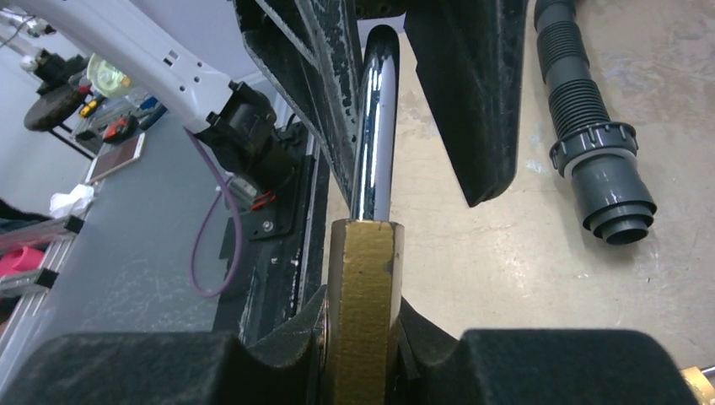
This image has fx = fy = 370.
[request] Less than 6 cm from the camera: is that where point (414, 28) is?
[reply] no
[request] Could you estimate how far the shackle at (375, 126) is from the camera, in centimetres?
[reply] 8 cm
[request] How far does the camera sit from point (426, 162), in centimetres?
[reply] 45 cm
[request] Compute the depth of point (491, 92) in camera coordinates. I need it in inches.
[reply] 3 in
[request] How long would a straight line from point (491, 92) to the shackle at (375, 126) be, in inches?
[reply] 1 in
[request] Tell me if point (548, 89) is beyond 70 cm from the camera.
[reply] no
